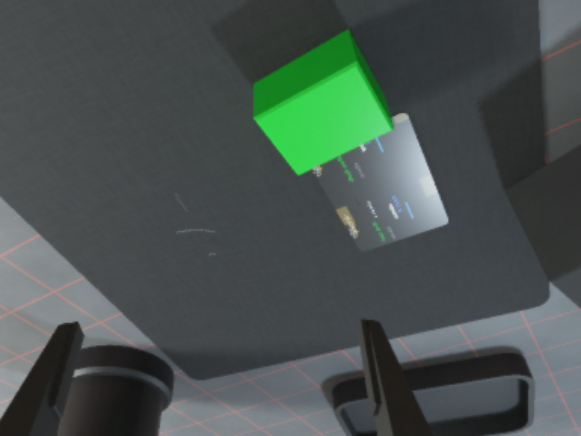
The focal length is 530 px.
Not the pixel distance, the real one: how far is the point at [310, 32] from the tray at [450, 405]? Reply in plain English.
My estimate is 14.7 in.
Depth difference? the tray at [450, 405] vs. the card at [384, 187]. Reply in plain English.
Looks like 7.3 in.
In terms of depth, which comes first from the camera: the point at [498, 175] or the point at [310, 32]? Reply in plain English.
The point at [310, 32] is closer to the camera.
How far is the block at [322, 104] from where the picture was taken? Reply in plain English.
I'd say 8.6 in.
